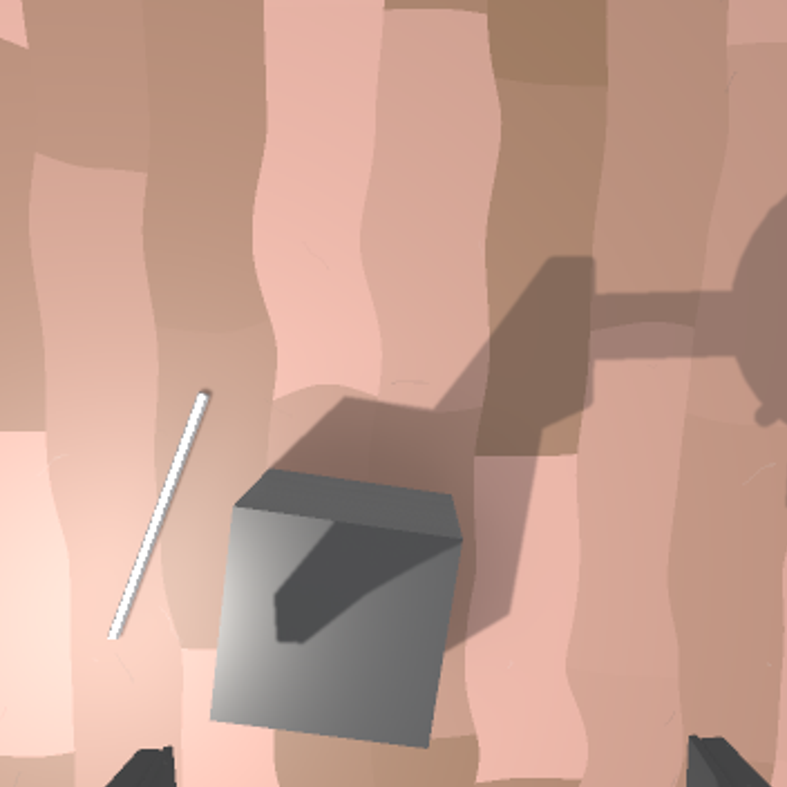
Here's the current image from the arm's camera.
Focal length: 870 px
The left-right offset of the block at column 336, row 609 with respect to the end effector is 23 millimeters to the left.
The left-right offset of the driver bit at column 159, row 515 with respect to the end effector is 80 millimeters to the left.
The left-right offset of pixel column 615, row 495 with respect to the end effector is 57 millimeters to the right.
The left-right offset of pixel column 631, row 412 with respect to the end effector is 60 millimeters to the right.
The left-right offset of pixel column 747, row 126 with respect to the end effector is 89 millimeters to the right.
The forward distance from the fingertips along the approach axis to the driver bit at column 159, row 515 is 97 millimeters.
